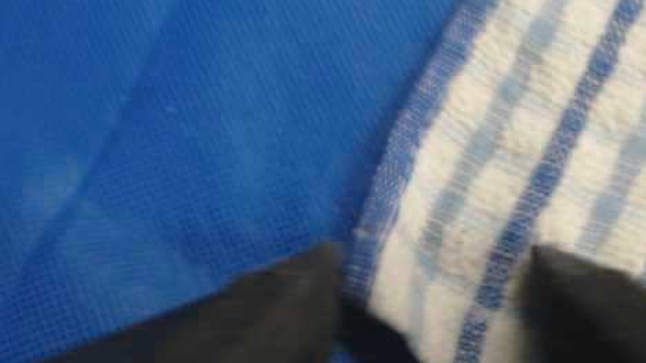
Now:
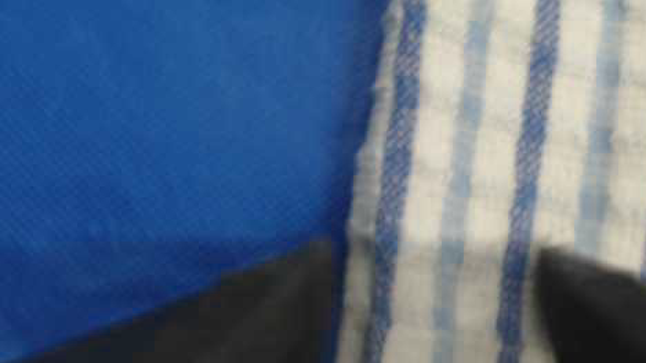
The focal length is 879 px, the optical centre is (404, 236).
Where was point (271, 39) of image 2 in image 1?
out of view
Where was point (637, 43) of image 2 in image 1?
out of view
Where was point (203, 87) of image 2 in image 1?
out of view
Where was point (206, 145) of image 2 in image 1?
out of view
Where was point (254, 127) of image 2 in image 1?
out of view
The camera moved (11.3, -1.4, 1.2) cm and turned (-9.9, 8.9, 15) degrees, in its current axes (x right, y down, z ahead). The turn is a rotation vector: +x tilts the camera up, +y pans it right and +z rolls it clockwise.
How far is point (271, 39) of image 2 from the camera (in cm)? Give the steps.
Match in image 1: out of view, so can't triangulate
Depth ~ 17.0 cm
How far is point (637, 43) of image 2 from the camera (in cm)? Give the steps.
Match in image 1: out of view, so can't triangulate
Depth ~ 17.4 cm
